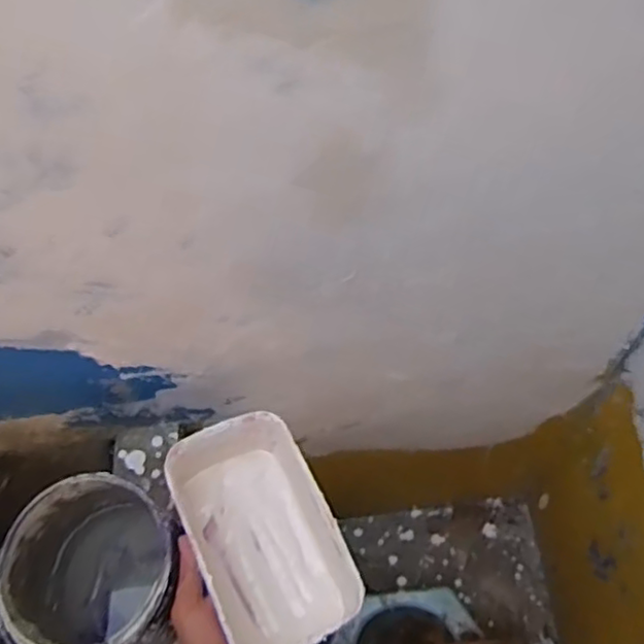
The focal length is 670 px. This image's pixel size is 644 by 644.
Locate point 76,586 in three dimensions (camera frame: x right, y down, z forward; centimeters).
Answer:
(-30.4, 32.9, 84.5)

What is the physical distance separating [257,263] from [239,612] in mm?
305

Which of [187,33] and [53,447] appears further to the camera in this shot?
[53,447]

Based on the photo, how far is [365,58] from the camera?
43.5 centimetres

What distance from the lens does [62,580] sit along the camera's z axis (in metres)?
0.84

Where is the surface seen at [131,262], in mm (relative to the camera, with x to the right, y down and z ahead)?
(-173, -54, 614)

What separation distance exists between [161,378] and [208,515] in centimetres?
26.9

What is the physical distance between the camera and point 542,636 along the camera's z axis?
1468 millimetres

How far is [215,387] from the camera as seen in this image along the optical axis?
89.3cm

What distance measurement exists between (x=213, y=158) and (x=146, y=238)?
0.13 m

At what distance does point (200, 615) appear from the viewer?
0.56 m

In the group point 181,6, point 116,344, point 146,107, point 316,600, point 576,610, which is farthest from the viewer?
point 576,610

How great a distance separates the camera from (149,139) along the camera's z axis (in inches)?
18.23

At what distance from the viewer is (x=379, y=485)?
1.62 meters

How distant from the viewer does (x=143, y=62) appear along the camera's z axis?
0.42m

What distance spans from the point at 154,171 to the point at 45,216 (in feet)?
0.41

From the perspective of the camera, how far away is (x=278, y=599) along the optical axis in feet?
1.89

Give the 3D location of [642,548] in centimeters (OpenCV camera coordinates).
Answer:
(46.2, 32.6, 97.1)

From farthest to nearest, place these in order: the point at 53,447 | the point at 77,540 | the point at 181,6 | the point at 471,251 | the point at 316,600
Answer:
the point at 53,447 > the point at 77,540 > the point at 471,251 > the point at 316,600 > the point at 181,6

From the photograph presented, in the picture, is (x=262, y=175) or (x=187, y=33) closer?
(x=187, y=33)

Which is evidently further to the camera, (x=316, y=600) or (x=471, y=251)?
(x=471, y=251)

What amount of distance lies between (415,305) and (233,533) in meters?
0.30

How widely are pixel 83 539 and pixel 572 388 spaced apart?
2.352 feet
